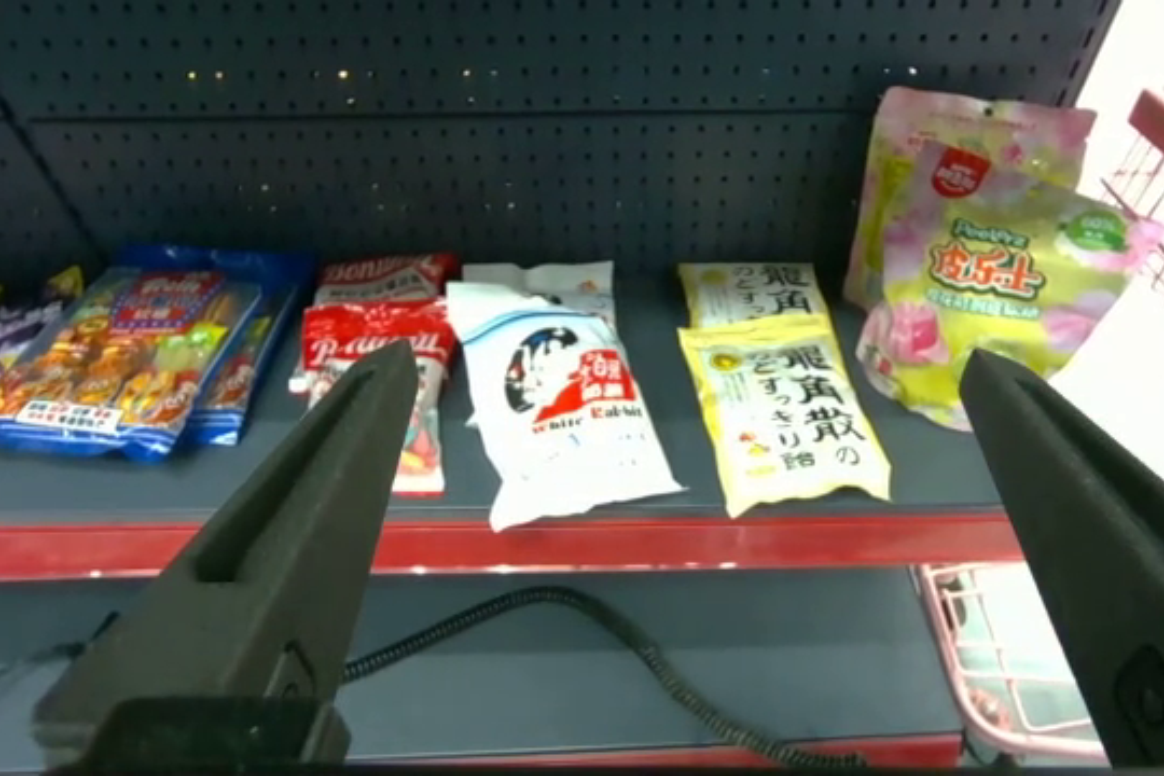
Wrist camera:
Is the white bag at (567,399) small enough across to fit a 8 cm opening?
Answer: no
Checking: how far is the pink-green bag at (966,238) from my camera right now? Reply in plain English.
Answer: Approximately 48.1 cm.
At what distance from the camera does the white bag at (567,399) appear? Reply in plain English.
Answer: Around 49.1 cm.
